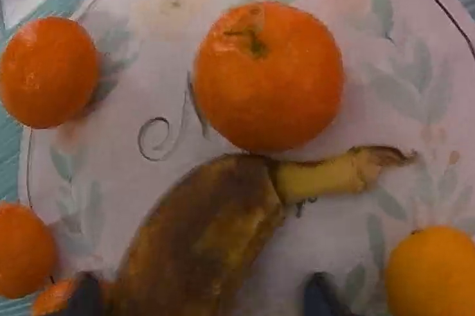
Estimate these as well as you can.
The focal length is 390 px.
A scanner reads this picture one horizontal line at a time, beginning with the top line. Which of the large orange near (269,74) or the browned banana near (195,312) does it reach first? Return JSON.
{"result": "the large orange"}
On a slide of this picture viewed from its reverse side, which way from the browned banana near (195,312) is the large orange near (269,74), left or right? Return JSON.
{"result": "left"}
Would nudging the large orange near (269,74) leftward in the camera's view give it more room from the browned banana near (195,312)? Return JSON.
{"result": "no"}
